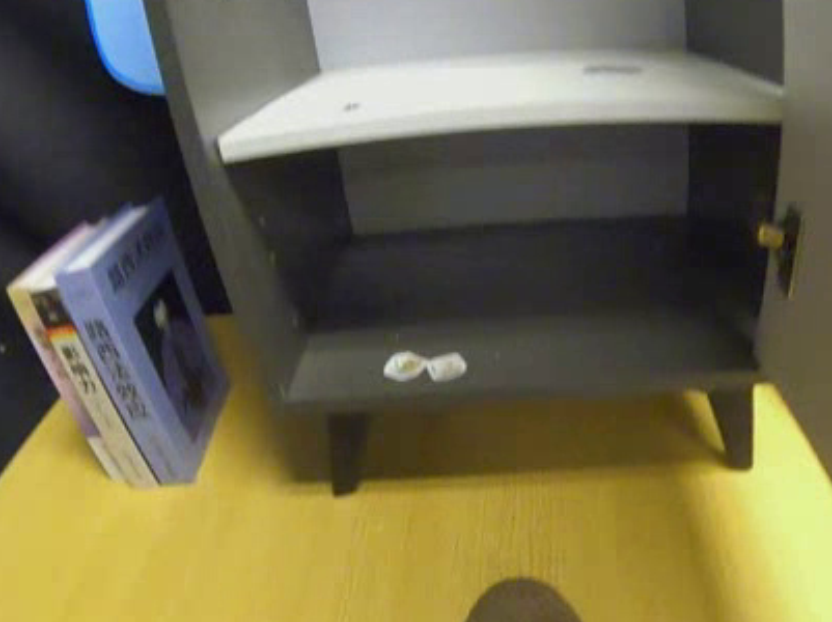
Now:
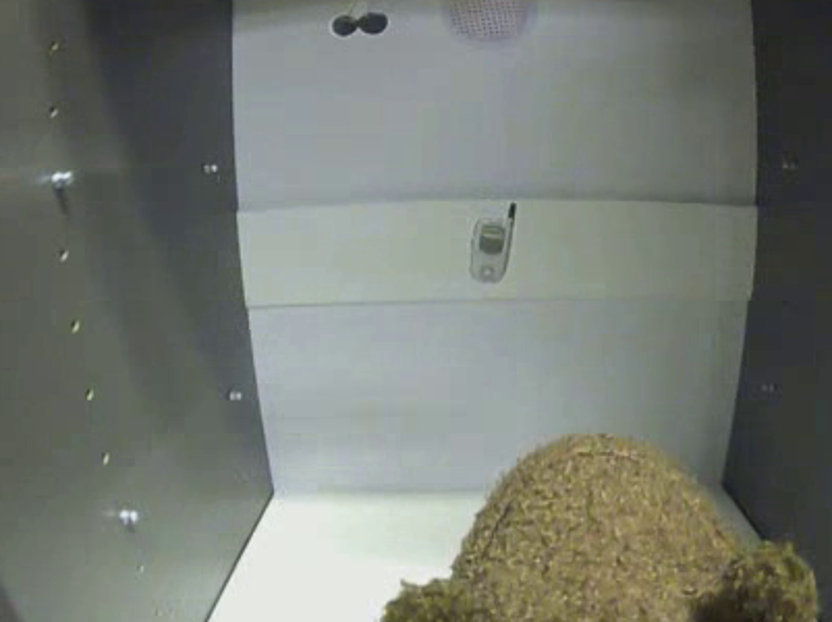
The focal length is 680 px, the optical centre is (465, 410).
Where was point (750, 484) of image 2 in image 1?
[698, 43]
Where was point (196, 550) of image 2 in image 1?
[268, 65]
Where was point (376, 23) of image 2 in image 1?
out of view
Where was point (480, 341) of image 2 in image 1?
out of view
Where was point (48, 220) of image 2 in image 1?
out of view
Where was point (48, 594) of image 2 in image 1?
[182, 2]
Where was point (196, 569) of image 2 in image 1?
[268, 76]
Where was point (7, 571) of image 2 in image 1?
out of view
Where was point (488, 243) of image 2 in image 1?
out of view
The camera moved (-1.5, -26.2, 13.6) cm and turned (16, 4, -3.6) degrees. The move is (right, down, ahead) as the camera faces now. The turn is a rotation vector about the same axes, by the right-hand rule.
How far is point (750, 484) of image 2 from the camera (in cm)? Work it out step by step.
Same point in image 1: (698, 43)
Lens distortion: too large to triangulate
Estimated depth ≈ 44.0 cm
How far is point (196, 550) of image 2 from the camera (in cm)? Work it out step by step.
Same point in image 1: (268, 65)
Lens distortion: too large to triangulate
Estimated depth ≈ 34.6 cm
